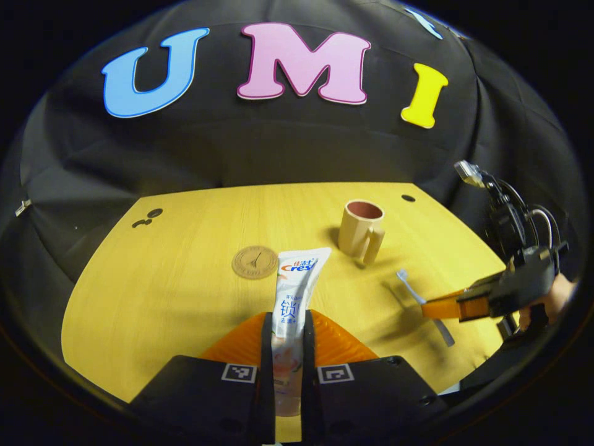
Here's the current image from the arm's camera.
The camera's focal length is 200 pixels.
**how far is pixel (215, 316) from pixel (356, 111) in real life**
0.658 m

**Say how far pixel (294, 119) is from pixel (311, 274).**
0.500 m

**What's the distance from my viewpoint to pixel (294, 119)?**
0.481 m

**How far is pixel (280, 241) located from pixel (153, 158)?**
0.488 m

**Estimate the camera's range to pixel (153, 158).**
0.459 m

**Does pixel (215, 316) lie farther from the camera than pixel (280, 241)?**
no

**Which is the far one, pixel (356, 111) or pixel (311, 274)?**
pixel (356, 111)

